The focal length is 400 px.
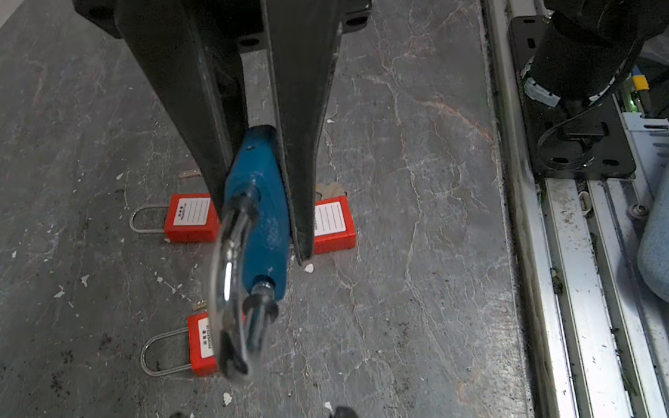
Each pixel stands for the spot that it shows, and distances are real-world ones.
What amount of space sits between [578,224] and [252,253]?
32.5 centimetres

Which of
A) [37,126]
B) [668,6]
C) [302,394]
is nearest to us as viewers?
[302,394]

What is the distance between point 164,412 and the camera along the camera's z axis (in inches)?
10.72

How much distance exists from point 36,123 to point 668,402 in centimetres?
62.1

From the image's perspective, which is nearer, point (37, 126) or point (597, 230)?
point (597, 230)

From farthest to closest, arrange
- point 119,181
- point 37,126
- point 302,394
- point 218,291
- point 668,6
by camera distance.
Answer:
point 37,126 → point 119,181 → point 668,6 → point 302,394 → point 218,291

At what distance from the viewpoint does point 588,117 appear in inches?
15.25

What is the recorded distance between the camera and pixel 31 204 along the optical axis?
37.3 cm

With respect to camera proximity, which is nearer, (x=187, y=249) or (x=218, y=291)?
(x=218, y=291)

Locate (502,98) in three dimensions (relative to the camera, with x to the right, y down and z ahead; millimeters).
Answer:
(159, -101, 433)

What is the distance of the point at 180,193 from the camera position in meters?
0.377

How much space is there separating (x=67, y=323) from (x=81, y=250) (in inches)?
2.68

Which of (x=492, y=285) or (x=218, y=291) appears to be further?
(x=492, y=285)

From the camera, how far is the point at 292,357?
11.61 inches

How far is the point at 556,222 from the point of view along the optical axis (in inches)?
13.93

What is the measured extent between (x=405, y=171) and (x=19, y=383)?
1.204ft

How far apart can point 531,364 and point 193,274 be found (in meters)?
0.256

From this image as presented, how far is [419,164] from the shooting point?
38.8cm

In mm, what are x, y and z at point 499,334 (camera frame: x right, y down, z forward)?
(111, 82, 307)

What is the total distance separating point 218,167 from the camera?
0.355ft

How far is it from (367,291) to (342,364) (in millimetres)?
57

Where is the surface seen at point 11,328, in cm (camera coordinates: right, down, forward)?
(-28.1, 9.8, 30.3)

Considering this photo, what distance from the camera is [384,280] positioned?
0.328 meters
